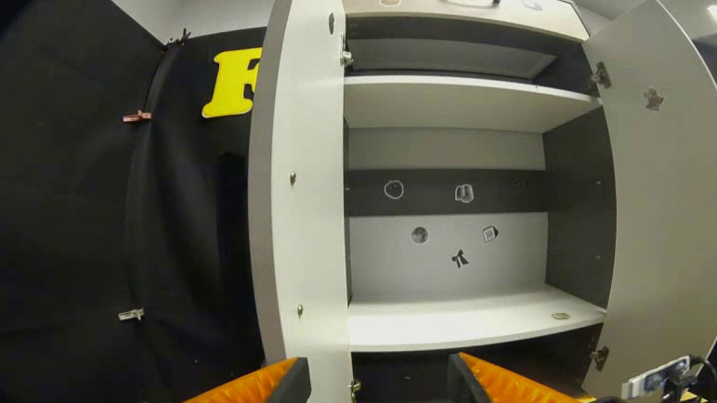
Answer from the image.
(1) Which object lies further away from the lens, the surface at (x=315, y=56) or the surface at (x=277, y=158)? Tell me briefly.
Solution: The surface at (x=315, y=56), by depth.
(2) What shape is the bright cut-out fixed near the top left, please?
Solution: Like a capital letter F
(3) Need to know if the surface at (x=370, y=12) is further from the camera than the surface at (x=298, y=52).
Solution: yes
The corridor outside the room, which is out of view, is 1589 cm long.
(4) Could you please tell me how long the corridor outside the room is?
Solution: 1589 cm
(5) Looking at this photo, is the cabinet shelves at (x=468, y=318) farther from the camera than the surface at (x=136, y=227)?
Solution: no
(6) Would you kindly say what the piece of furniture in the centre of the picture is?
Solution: It is an open cabinet with shelves.
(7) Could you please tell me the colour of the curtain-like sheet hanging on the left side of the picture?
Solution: Black
